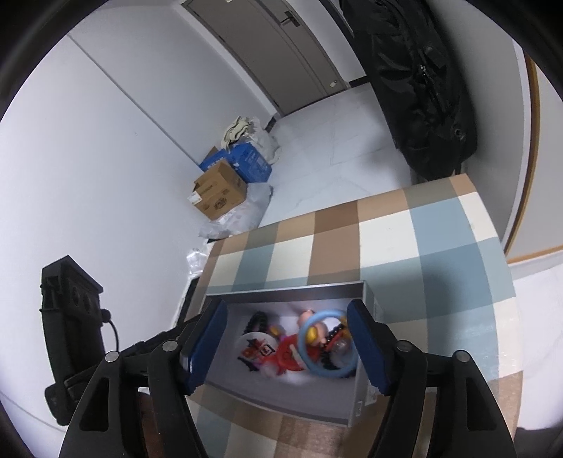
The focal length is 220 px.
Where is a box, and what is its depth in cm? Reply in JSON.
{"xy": [220, 190], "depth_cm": 107.8}
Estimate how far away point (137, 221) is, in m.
0.889
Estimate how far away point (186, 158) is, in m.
1.186
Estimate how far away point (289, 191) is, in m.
1.193
